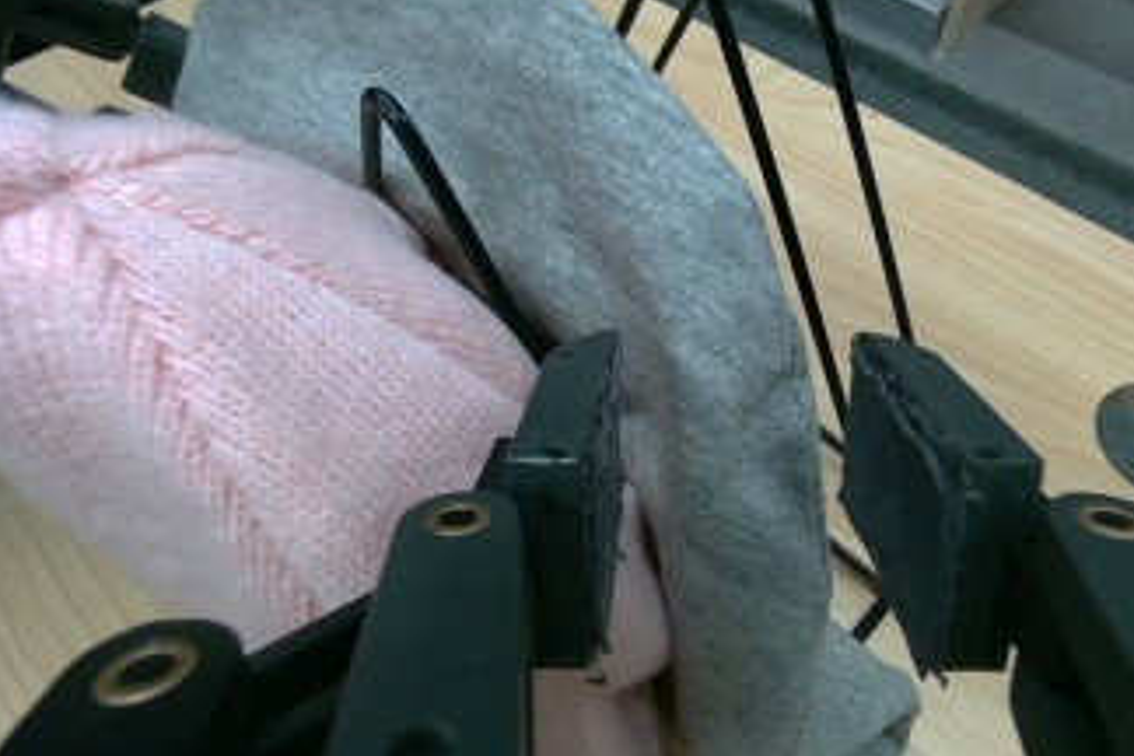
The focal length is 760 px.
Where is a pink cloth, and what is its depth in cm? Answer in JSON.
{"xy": [225, 376], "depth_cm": 7.7}
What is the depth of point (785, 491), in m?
0.108
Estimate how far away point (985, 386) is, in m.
0.288
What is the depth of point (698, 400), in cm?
11.6
